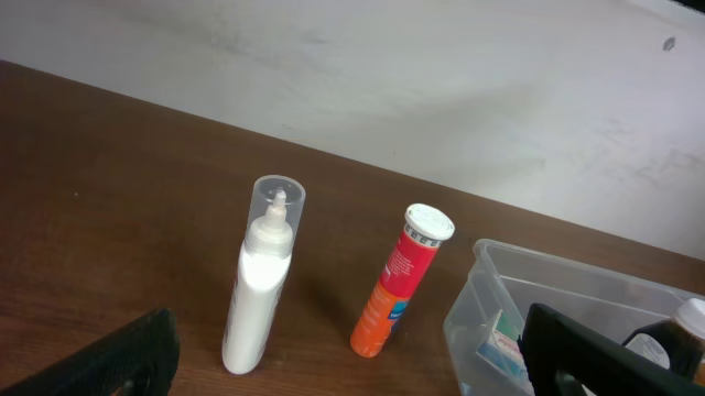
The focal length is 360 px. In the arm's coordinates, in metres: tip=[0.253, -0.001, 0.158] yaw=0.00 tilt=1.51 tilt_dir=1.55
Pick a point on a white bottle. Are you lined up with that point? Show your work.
White bottle: pixel (280, 194)
Where the gripper would land if lowered vertically: below the image
Offset right in the image ≈ -0.031 m
Offset up in the image ≈ 0.110 m
Image right, in the arm's axes = (cos(yaw), sin(yaw)) = (cos(0.00), sin(0.00)) = (1.000, 0.000)
Image up, in the arm's axes = (-sin(yaw), cos(yaw)) = (0.000, 1.000)
Move = offset right * image right + offset up * image up = -0.031 * (1.000, 0.000) + 0.110 * (0.000, 1.000) = (-0.031, 0.110) m
New position = tip + move = (0.253, -0.001) + (-0.031, 0.110) = (0.222, 0.109) m
Distance to move = sqrt((-0.031)^2 + 0.110^2) = 0.114 m
Lined up (within 0.02 m)? 0.114 >= 0.02, so no
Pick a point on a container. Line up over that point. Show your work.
Container: pixel (520, 276)
Where the gripper would land if lowered vertically: below the image
Offset right in the image ≈ 0.193 m
Offset up in the image ≈ 0.183 m
Image right, in the arm's axes = (cos(yaw), sin(yaw)) = (cos(0.00), sin(0.00)) = (1.000, 0.000)
Image up, in the arm's axes = (-sin(yaw), cos(yaw)) = (0.000, 1.000)
Move = offset right * image right + offset up * image up = 0.193 * (1.000, 0.000) + 0.183 * (0.000, 1.000) = (0.193, 0.183) m
New position = tip + move = (0.253, -0.001) + (0.193, 0.183) = (0.446, 0.182) m
Distance to move = sqrt(0.193^2 + 0.183^2) = 0.266 m
Lined up before moving (within 0.02 m)? 0.266 >= 0.02, so no
